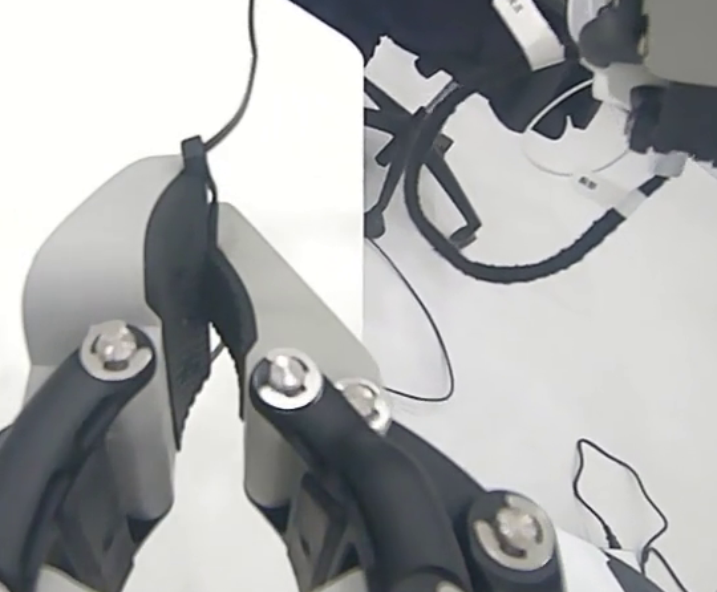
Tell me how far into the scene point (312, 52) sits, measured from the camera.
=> 0.628 metres
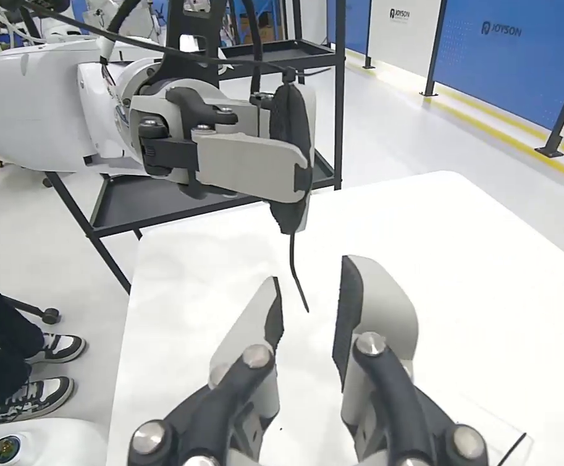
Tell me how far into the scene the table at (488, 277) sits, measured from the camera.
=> 0.348 metres
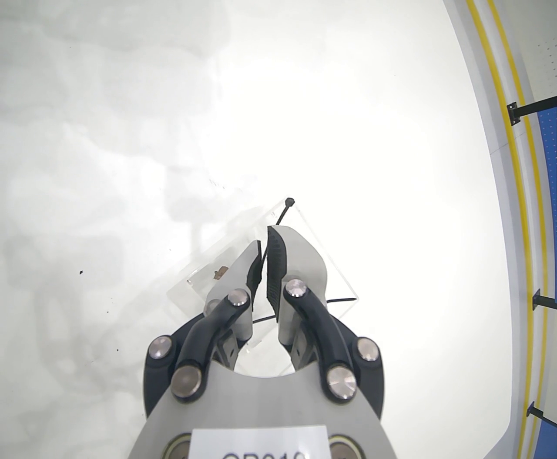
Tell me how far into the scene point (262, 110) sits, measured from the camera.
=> 0.169 metres
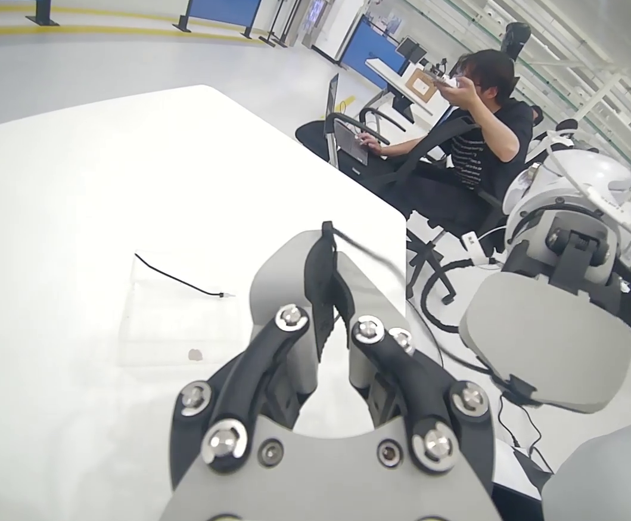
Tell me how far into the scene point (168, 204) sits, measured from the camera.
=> 0.375 metres
